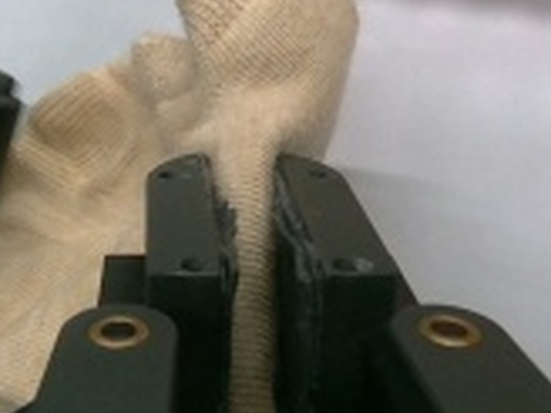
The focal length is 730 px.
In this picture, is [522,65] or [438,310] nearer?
[438,310]

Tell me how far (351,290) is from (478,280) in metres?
0.072

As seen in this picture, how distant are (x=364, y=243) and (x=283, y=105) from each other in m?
0.026

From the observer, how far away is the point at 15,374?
105mm

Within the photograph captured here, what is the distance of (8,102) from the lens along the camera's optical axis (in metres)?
0.112

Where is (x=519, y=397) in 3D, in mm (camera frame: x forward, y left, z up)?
(64, -20, -16)

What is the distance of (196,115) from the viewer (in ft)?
0.351

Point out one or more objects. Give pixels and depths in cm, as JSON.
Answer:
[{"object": "beige sock", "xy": [260, 28], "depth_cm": 9.6}]

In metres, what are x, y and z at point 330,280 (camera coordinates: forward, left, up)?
(0.075, -0.005, -0.007)

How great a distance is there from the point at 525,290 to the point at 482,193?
0.073ft

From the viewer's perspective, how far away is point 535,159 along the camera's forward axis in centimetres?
15.5

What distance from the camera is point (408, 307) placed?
0.253ft

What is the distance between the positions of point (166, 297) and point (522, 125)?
0.109 meters

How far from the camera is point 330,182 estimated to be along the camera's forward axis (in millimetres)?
93

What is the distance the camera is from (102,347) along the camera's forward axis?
0.066m

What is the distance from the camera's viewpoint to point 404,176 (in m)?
0.157

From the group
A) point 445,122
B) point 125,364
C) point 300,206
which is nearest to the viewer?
point 125,364

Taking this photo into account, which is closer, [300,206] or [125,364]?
[125,364]
